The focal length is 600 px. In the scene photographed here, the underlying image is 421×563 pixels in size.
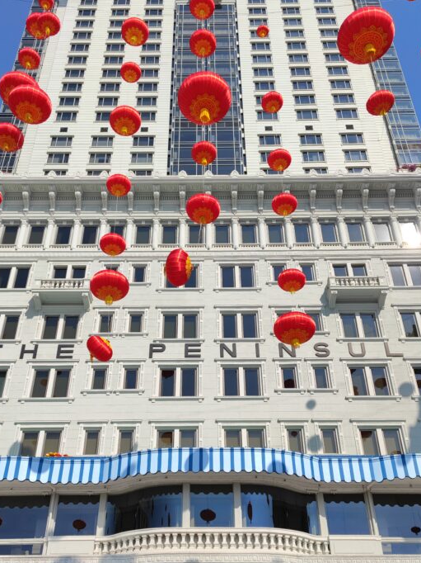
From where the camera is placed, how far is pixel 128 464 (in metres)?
22.6

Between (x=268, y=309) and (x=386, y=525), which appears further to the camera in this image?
(x=268, y=309)

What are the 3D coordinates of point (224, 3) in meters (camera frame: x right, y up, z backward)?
(1.71, 34.08, -76.95)

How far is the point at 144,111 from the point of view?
6047cm

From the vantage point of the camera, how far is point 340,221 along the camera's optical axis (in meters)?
34.0

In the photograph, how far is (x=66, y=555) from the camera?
21494 millimetres

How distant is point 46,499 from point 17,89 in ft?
51.3

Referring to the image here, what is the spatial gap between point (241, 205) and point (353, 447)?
50.7ft

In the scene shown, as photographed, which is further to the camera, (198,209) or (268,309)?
(268,309)

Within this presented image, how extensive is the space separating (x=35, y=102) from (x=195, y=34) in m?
5.85

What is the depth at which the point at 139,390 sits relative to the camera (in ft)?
89.4

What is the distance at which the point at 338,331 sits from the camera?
1162 inches

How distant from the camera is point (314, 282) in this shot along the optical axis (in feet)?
104

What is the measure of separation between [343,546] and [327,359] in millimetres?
9120

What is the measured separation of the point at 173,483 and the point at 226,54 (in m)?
57.8

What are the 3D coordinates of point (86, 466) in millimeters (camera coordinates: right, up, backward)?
(-4882, -7254, -22942)

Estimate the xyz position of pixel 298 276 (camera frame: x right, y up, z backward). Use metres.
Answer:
(3.50, 0.19, -23.90)

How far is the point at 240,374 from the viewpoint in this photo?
28082mm

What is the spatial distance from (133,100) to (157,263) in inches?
1329

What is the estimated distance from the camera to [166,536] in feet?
69.1

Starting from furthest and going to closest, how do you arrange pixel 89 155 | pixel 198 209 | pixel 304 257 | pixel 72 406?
pixel 89 155, pixel 304 257, pixel 72 406, pixel 198 209

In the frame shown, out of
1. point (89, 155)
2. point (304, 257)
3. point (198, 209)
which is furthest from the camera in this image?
point (89, 155)

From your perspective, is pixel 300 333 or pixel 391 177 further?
pixel 391 177
